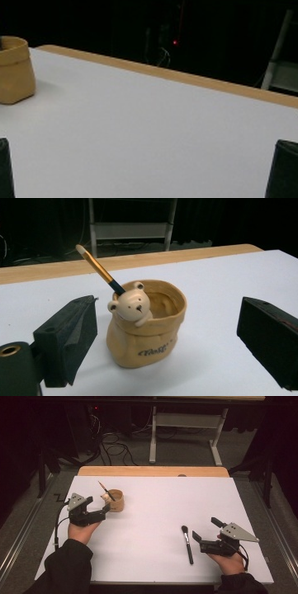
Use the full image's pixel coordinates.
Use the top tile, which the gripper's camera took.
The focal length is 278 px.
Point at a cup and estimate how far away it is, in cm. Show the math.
Pixel: (5, 69)
Endpoints: (0, 49), (11, 104)
Size in the image = √((11 - 0)² + (104 - 49)²) = 56 px
Actual size ≈ 7.6 cm
Depth = focal length × actual size / size in the image = 278 × 7.6 / 56 = 37.7 cm
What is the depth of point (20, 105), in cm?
39.2
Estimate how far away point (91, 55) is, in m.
0.631
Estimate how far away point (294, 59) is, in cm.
143.4
